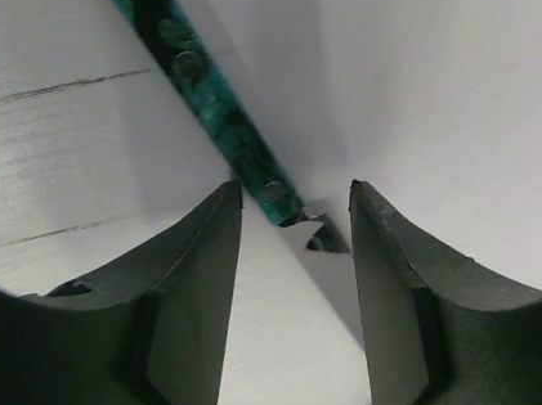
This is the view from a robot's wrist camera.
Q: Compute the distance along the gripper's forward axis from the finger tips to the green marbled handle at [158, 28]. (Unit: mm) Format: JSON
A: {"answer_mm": 10}
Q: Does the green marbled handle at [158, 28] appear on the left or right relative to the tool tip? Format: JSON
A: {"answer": "left"}
